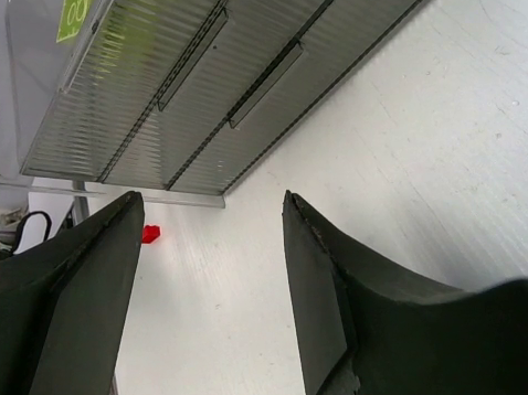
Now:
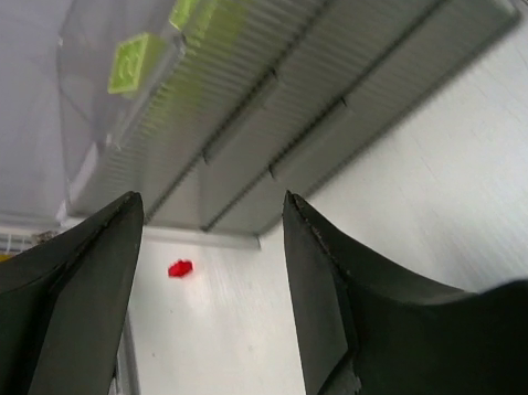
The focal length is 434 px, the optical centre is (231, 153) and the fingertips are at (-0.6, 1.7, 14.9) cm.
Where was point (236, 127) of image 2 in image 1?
[187, 70]
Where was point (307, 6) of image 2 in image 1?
out of view
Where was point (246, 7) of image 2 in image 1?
out of view
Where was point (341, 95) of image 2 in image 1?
[296, 36]
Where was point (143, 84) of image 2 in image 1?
[86, 22]
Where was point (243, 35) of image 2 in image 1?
out of view
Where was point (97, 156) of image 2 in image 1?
[47, 108]
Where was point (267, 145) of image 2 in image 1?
[224, 91]
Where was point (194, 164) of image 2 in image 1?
[148, 114]
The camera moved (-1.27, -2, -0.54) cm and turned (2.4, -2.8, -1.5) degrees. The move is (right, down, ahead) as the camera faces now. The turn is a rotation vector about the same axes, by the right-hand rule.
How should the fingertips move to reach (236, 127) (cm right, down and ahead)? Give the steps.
Same point in image 1: (187, 70)
Lens distortion: small
Corrected for the turn = (187, 70) rotated by (-2.4, 2.8, 1.5) degrees = (210, 88)
Disparity in y = 88 - 127 = -39 px
Pixels from centre = 88 - 153 = -65 px
Depth = (focal length · move down - pixels from centre · move ahead) / disparity = (434 · (-2) - (-65) · (-0.54)) / (-39) = (-868 - 35.1) / (-39) = -903.1 / (-39) = 23.2 cm
Right of the camera = (x - centre x) · depth / focal length = (236 - 231) · 23.2 / 434 = 0.3 cm
Down from the camera = (y - centre y) · depth / focal length = (127 - 153) · 23.2 / 434 = -1.4 cm
From the fingertips = (right, down, depth) - fingertips = (0.3, -1.4, 23.2) - (-0.6, 1.7, 14.9) = (0.9, -3.1, 8.3) cm
Would closing now pinch that exact spot? no
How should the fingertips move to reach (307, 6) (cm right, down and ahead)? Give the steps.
Same point in image 1: out of view, so can't triangulate
Depth ≈ 18.9 cm
Right of the camera = (x - centre x) · depth / focal length = (307 - 231) · 18.9 / 434 = 3.3 cm
Down from the camera = (y - centre y) · depth / focal length = (6 - 153) · 18.9 / 434 = -6.4 cm
From the fingertips = (right, down, depth) - fingertips = (3.3, -6.4, 18.9) - (-0.6, 1.7, 14.9) = (3.9, -8.1, 4.0) cm
Would closing now pinch that exact spot? no
